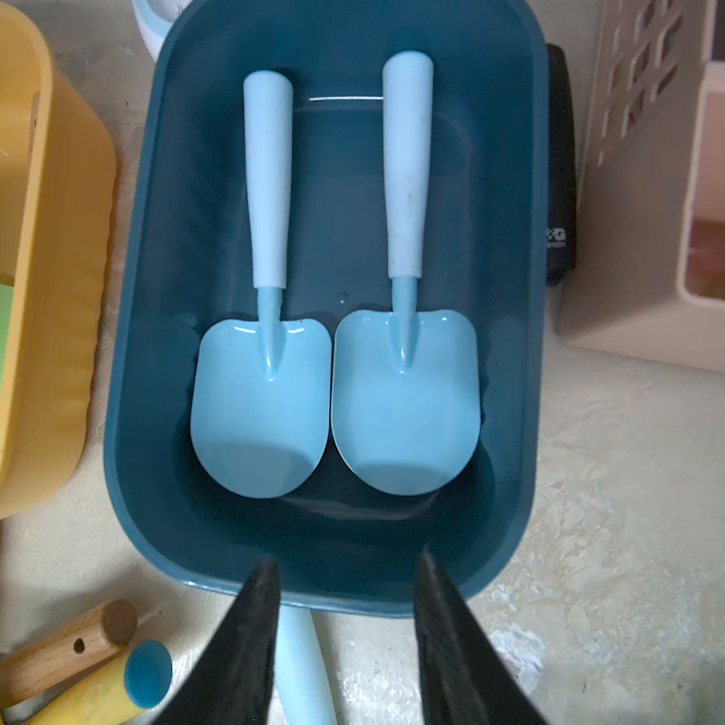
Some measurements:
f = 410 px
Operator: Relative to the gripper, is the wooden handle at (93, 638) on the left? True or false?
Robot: True
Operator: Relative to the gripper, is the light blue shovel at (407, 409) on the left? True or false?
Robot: False
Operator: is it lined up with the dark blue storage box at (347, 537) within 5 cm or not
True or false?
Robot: False
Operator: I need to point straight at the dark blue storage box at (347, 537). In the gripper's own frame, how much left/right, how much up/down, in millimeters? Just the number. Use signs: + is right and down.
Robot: -1, 71
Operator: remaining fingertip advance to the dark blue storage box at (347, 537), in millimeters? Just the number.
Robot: 77
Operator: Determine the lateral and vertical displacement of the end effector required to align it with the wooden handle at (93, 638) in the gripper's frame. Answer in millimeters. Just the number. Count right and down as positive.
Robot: -119, 105
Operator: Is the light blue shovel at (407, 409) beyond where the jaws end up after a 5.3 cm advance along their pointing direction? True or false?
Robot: True
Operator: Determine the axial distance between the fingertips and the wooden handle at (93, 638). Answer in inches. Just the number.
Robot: 2.0
